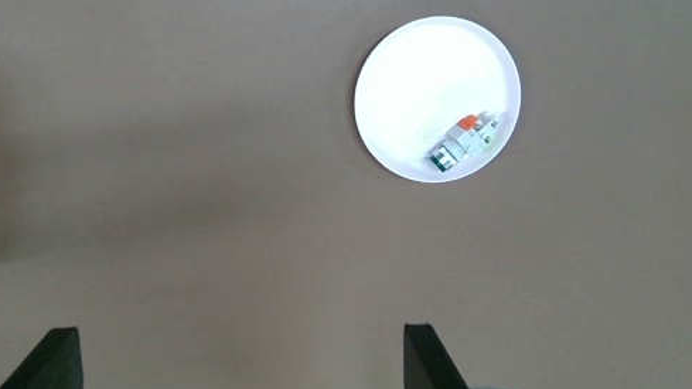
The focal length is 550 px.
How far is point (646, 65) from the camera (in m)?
0.61
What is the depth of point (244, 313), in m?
0.67
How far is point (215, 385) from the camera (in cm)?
68.5
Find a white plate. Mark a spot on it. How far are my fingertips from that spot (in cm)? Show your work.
Where the fingertips would meet: pixel (243, 335), depth ≈ 16.4 cm
White plate: pixel (418, 85), depth ≈ 61.3 cm
Ahead = object depth − fingertip depth = 61.3 − 16.4 = 44.9 cm
Right of the fingertips ≈ 16.6 cm
Down from the fingertips ≈ -11.7 cm
Total distance = √(ahead² + right² + down²) = √(44.9² + 16.6² + (-11.7)²) = 49.3 cm
